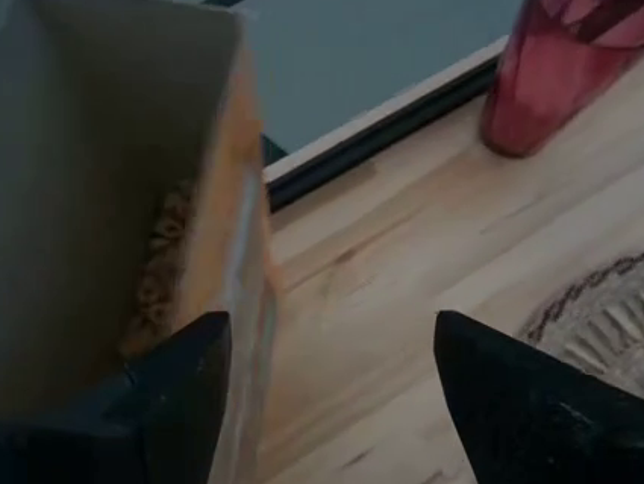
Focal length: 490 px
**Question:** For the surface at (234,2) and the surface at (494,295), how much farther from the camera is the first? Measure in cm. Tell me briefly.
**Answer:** 117.4 centimeters behind.

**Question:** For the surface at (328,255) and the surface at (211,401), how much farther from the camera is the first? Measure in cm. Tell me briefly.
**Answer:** 32.5 centimeters behind.

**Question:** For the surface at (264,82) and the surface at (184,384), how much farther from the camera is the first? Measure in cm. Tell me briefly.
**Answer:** 140.7 centimeters behind.

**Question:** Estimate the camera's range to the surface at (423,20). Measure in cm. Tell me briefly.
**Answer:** Around 155.6 centimeters.

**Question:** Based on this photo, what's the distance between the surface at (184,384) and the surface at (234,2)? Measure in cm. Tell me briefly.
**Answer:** It comes to 172.1 centimeters.

